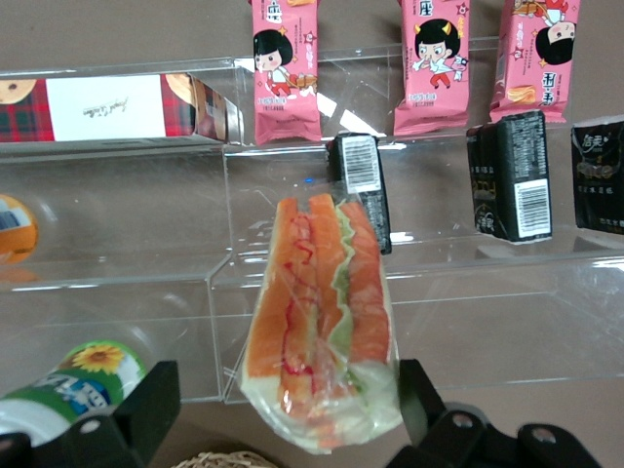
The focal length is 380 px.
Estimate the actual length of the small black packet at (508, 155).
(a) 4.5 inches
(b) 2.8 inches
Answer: b
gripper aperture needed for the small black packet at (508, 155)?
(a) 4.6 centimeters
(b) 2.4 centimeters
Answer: a
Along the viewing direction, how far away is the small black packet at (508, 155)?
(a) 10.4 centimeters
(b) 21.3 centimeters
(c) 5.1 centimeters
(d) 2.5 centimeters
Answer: b
